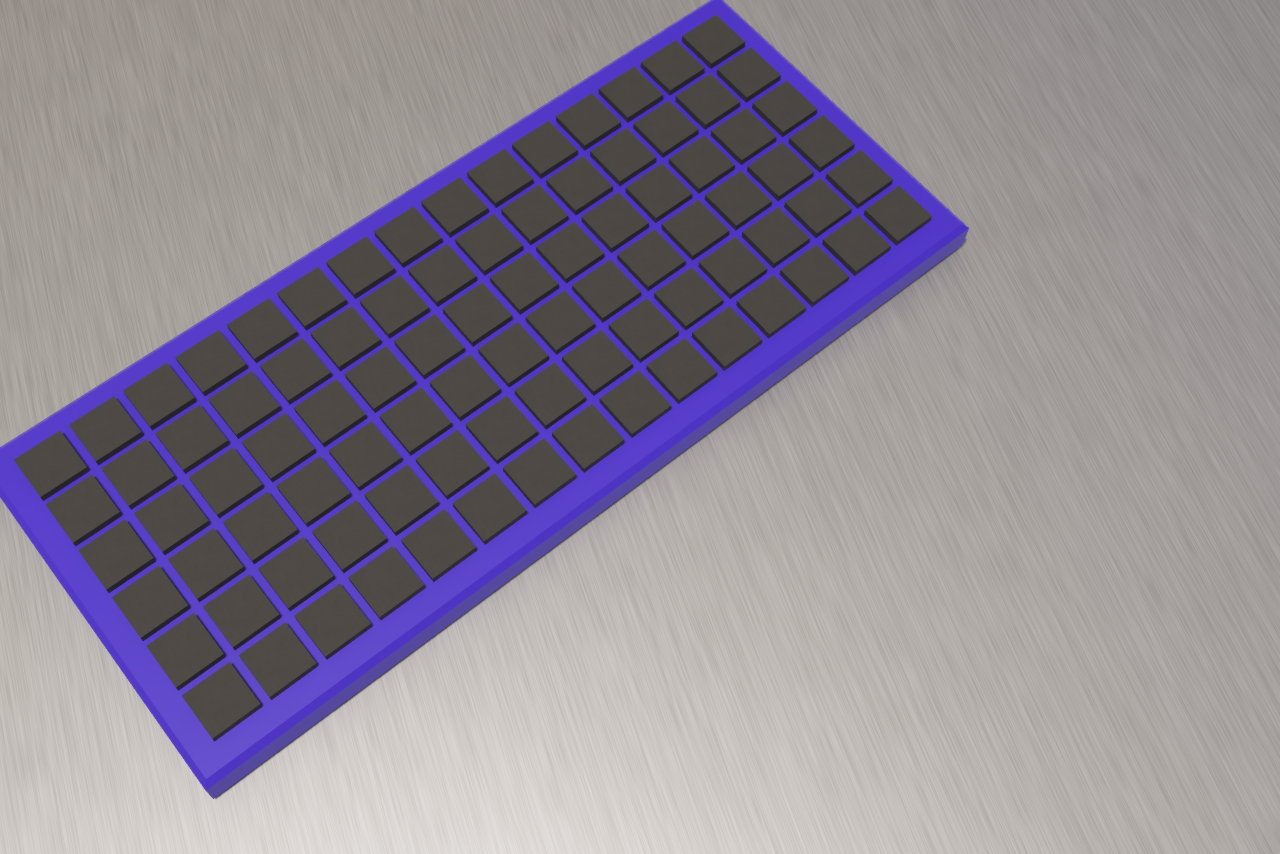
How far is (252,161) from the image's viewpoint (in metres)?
0.542

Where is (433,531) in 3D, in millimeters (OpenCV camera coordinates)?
(-62, 31, 463)

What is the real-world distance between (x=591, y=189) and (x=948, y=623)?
184mm

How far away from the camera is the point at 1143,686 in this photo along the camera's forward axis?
1.523 ft

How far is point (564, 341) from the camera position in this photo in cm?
49.3

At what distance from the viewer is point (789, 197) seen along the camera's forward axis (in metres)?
0.524

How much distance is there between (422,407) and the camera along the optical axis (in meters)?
0.482

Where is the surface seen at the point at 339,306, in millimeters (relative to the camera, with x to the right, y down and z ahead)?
(-97, -39, 499)

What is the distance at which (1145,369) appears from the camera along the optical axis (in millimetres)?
513

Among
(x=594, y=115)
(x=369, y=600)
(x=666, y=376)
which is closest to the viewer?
(x=369, y=600)

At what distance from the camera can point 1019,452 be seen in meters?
0.498

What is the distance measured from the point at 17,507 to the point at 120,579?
0.140 ft

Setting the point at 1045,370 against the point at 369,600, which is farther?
the point at 1045,370

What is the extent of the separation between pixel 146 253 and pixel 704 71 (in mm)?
202

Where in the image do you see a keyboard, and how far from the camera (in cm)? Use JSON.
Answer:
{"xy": [461, 383], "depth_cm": 48.6}

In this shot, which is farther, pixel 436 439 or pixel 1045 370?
pixel 1045 370

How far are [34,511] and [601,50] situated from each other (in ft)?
0.839

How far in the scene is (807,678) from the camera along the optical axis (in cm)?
46.3
